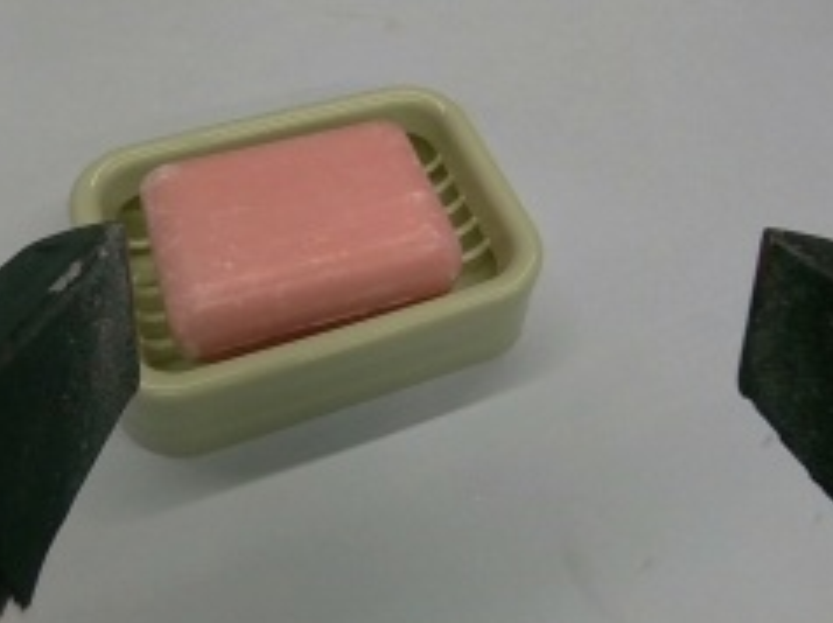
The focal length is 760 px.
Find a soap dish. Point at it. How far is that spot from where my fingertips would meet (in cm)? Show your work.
Where the fingertips would meet: pixel (429, 271), depth: about 11.4 cm
Soap dish: pixel (208, 404), depth: about 18.7 cm
Forward = object depth - fingertip depth = 18.7 - 11.4 = 7.3 cm
Right of the fingertips: about -4.8 cm
Down from the fingertips: about 3.8 cm
Straight-line distance = sqrt(forward^2 + right^2 + down^2) = sqrt(7.3^2 + (-4.8)^2 + 3.8^2) = 9.5 cm
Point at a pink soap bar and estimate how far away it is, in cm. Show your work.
Pixel: (299, 229)
Opposite edges: (159, 270), (438, 200)
Apparent size = sqrt((438 - 159)^2 + (270 - 200)^2) = 288 px
True size: about 7.4 cm
Distance = focal length * true size / apparent size = 760 * 7.4 / 288 = 19.5 cm
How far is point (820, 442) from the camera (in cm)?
8.3
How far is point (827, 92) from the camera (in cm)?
30.6
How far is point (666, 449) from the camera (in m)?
0.212
